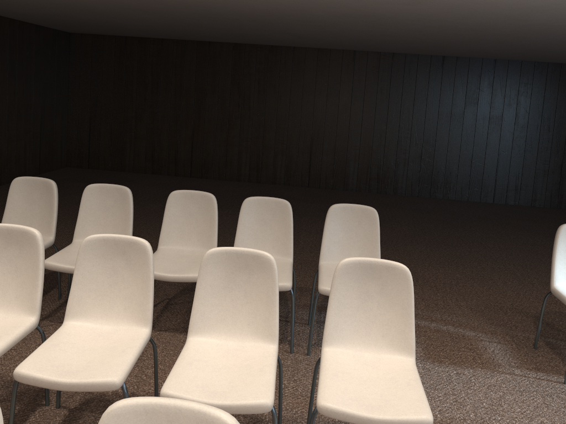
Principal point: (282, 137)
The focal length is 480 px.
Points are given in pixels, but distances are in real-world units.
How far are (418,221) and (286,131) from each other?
9.40ft

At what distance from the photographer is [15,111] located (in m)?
7.37

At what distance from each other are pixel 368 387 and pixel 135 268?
1.22m

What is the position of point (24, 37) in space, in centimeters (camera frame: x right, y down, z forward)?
(-397, -154, 745)

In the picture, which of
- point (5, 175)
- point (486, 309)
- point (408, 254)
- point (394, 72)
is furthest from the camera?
point (394, 72)

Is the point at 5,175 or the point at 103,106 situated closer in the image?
the point at 5,175

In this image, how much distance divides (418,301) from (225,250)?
237 cm

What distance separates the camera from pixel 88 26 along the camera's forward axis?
744cm

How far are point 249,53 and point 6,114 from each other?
3919 mm

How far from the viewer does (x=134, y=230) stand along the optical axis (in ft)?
17.9

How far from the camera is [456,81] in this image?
8.26 metres

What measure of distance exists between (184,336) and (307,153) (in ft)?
18.2

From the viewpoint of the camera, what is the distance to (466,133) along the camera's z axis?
8313 millimetres

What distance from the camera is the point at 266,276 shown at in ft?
7.61

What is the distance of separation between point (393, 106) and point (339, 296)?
6411mm

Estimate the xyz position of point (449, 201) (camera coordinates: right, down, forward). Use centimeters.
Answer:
(285, 109, 828)

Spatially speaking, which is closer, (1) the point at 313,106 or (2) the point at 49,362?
(2) the point at 49,362

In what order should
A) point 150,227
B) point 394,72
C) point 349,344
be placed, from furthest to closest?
point 394,72, point 150,227, point 349,344

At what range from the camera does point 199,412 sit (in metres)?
1.16

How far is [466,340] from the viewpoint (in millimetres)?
3431

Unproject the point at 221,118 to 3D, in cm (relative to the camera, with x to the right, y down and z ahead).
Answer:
(-110, -34, 865)

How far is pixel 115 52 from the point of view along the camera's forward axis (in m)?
8.71

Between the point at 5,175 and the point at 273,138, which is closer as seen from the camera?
the point at 5,175
